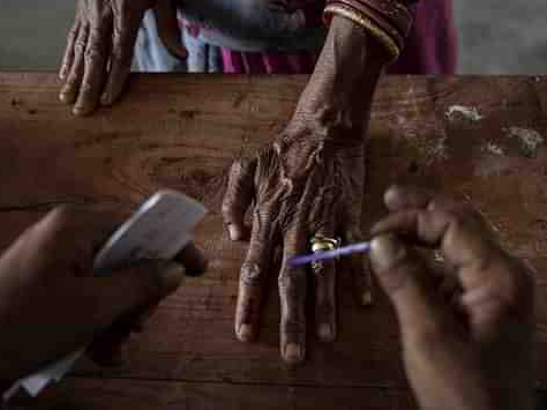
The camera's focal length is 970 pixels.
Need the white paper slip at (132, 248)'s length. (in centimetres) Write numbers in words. Sixteen centimetres
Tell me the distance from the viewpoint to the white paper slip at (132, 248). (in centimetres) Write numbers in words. Fifty-eight centimetres
